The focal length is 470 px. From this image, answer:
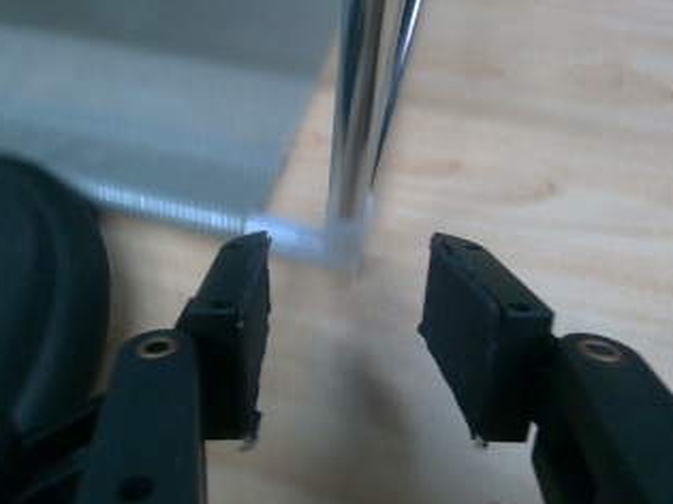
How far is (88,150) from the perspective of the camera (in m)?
0.16

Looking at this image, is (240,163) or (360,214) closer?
(360,214)

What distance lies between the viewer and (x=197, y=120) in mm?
171

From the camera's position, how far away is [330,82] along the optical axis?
18.8cm

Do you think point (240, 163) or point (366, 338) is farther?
point (240, 163)

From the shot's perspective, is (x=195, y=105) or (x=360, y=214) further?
(x=195, y=105)

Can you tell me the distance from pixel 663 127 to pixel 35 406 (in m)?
0.23

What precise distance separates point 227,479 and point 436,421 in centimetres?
5.5

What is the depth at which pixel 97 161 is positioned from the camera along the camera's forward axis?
0.15 meters

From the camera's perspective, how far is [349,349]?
0.428ft

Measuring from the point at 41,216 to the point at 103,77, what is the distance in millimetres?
88

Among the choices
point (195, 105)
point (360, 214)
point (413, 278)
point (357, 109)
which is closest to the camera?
point (357, 109)

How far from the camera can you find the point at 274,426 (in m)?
0.12

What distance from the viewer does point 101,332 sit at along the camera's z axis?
0.12 meters

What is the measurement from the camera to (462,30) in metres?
0.21

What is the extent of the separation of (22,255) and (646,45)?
0.26 metres

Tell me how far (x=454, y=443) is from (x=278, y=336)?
53 millimetres

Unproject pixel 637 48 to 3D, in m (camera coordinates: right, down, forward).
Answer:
(0.132, -0.090, 0.212)

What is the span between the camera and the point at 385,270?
0.475ft

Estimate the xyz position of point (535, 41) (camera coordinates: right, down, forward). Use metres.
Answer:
(0.088, -0.093, 0.212)

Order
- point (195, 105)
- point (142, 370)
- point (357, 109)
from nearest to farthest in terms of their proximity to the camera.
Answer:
point (142, 370) < point (357, 109) < point (195, 105)

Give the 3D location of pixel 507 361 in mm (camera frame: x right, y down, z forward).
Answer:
(26, 17, 74)

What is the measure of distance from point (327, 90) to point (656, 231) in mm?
126
